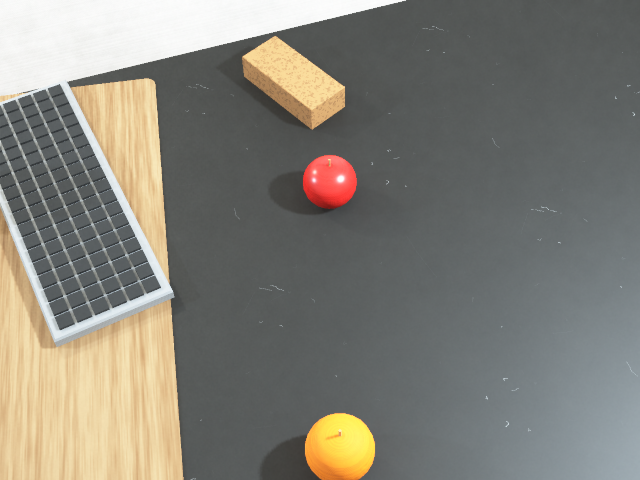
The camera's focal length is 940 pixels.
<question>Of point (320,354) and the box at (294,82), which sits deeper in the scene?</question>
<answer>The box at (294,82).</answer>
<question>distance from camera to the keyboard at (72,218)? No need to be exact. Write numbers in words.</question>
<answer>One hundred four centimetres.</answer>
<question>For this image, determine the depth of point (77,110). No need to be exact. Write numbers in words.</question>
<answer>One hundred fifteen centimetres.</answer>
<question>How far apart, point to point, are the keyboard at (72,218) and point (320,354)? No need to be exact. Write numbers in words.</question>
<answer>Thirty-two centimetres.</answer>
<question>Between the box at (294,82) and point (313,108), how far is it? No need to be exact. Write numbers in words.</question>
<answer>Five centimetres.</answer>
